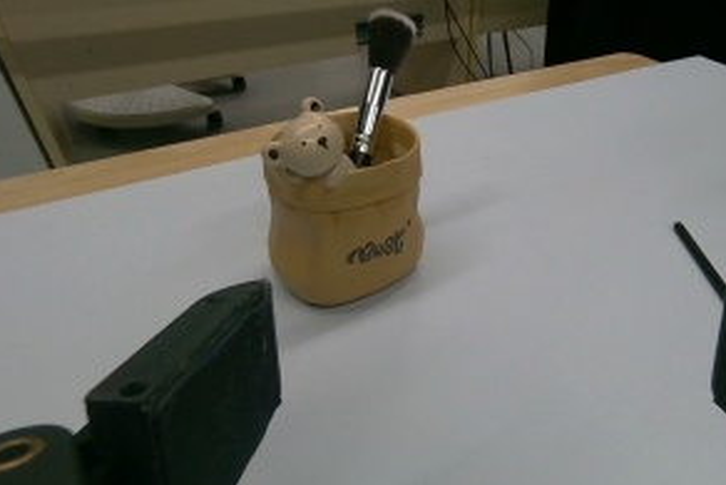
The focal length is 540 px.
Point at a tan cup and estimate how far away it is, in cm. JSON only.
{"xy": [346, 232], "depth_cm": 26.0}
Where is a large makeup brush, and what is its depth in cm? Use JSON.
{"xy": [391, 26], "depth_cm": 28.1}
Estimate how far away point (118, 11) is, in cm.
117.6
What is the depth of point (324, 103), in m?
2.030
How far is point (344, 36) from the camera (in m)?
1.495
